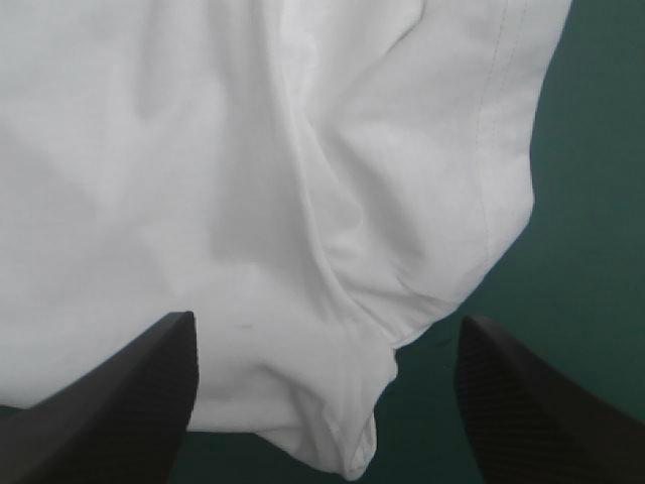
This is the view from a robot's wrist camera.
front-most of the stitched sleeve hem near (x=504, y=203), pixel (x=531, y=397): Pixel (x=531, y=397).
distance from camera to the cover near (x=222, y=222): 0.212 m.
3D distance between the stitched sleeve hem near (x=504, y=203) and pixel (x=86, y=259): 0.176 m.
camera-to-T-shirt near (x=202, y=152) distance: 0.208 m.
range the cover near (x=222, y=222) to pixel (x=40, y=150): 0.082 m.
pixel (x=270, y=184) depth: 0.204 m.
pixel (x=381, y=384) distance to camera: 0.209 m.
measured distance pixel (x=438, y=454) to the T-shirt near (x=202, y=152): 0.164 m.
